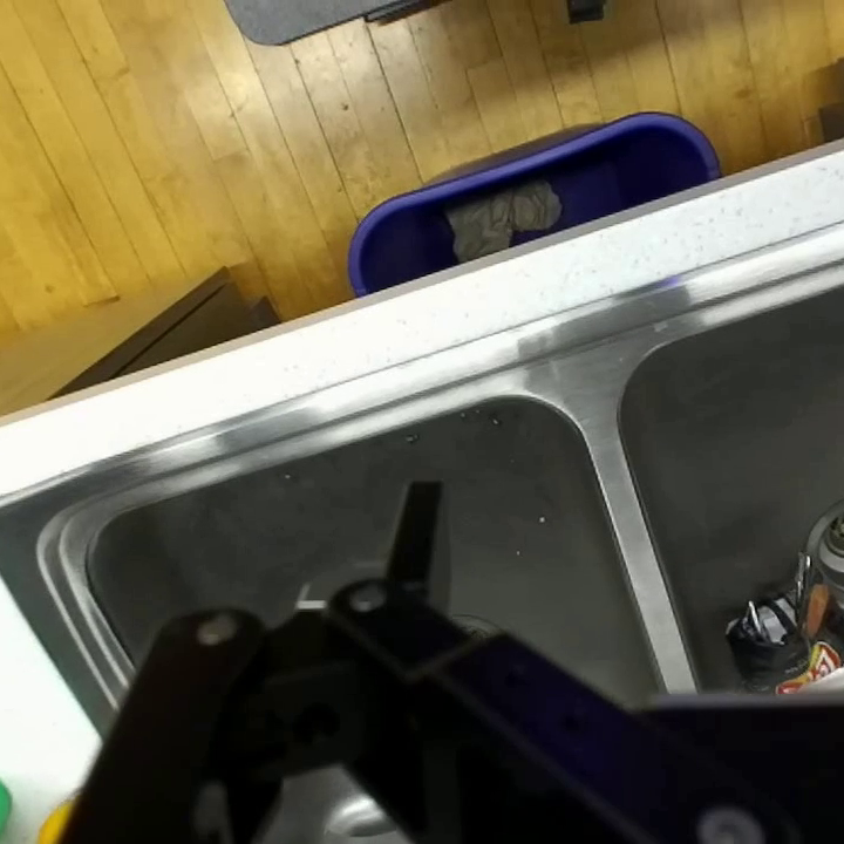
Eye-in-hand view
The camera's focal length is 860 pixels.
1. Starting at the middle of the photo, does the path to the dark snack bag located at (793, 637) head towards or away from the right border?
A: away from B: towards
B
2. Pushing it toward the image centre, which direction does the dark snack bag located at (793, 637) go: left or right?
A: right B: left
B
